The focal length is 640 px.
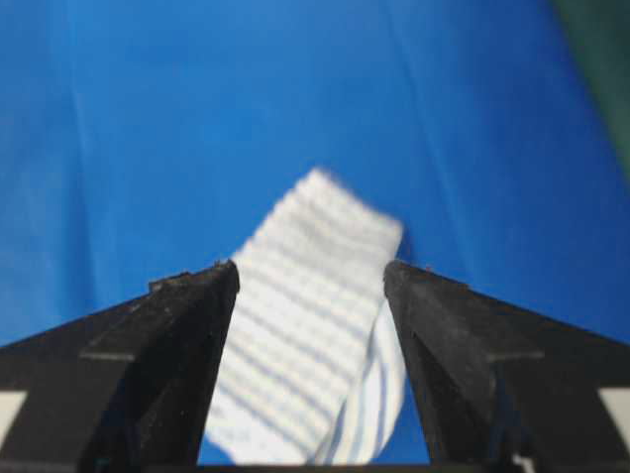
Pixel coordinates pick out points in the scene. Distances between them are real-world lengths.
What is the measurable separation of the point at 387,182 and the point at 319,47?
0.146 metres

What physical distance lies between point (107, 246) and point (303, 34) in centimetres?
25.8

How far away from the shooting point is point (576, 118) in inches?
22.08

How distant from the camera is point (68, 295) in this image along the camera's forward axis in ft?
1.550

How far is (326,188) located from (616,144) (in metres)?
0.251

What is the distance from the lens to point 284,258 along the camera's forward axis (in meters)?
0.485

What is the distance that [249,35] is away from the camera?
0.578 metres

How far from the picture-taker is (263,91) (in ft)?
1.819

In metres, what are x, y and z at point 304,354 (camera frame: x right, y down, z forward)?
(-0.007, 0.081, 0.442)

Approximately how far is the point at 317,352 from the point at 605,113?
33.0 centimetres

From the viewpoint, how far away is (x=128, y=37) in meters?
0.570

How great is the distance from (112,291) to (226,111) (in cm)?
17.8

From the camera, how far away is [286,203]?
510mm

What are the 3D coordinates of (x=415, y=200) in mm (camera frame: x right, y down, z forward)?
(81, -29, 521)

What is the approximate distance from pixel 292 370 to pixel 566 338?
35.6 centimetres

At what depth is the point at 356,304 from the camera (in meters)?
0.465

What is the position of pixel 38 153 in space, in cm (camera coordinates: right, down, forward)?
(-22.4, -6.7, 52.0)

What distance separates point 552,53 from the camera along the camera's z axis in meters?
0.587
